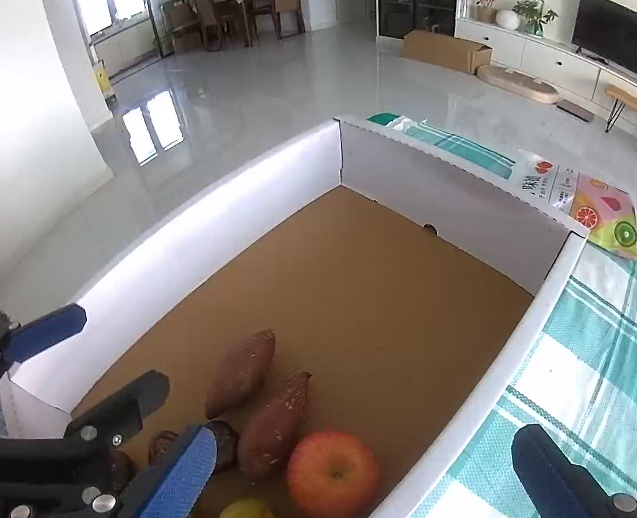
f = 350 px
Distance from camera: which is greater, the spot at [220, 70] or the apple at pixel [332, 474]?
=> Ranking the spot at [220, 70] and the apple at pixel [332, 474] by depth, the farther comes out as the spot at [220, 70].
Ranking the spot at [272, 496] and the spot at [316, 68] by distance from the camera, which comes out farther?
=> Between the spot at [316, 68] and the spot at [272, 496], the one that lies farther from the camera is the spot at [316, 68].
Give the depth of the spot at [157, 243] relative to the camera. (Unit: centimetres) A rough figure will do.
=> The estimated depth of the spot at [157, 243] from the camera is 31 cm.
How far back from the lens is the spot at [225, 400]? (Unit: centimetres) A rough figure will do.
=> In this image, the depth of the spot at [225, 400] is roughly 26 cm.
